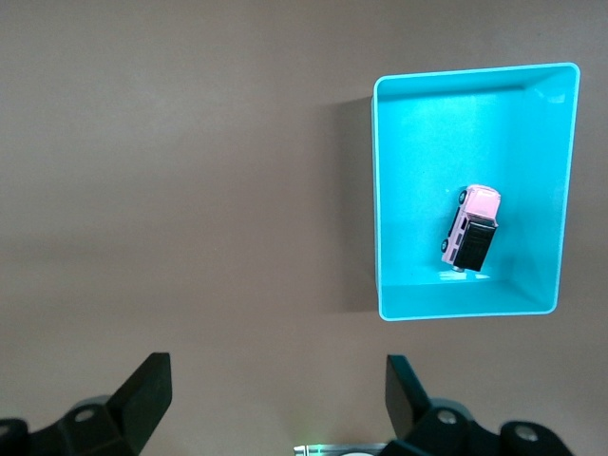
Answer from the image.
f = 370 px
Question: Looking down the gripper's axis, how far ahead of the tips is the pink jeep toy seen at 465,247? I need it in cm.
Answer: 33.2 centimeters

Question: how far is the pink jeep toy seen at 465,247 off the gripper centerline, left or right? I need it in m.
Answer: right 0.230 meters

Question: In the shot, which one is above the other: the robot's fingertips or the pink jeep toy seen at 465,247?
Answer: the pink jeep toy seen at 465,247

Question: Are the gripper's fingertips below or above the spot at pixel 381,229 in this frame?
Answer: below

